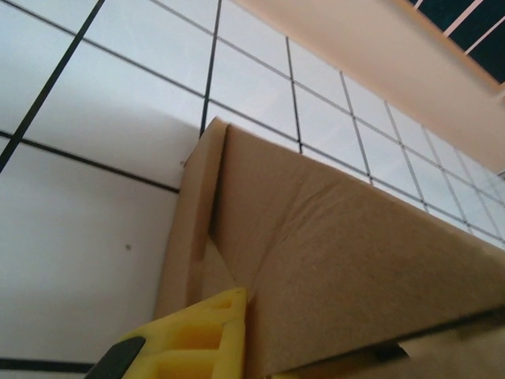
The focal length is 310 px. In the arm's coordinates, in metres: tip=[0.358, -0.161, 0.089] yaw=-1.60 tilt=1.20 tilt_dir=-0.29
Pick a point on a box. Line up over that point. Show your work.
Box: at (348, 270)
Spot straight below the gripper: (160, 350)
Offset right in the image: about -0.010 m (measured parallel to the ground, though from here the point appears right of the landing spot)
Offset up in the image: about -0.007 m (measured parallel to the ground, though from here the point appears above the landing spot)
Image right, in the arm's axes = (cos(yaw), sin(yaw)) = (cos(-1.60), sin(-1.60)) = (-0.029, -1.000)
Image up, in the arm's axes = (-sin(yaw), cos(yaw)) = (1.000, -0.029)
Move = offset right * image right + offset up * image up = -0.010 * (-0.029, -1.000) + (-0.007) * (1.000, -0.029) = (-0.007, 0.010) m
New position = tip + move = (0.358, -0.161) + (-0.007, 0.010) = (0.351, -0.151) m
Distance to move = sqrt((-0.007)^2 + 0.010^2) = 0.012 m
Lined up to begin with (within 0.02 m)? 0.012 < 0.02, so yes
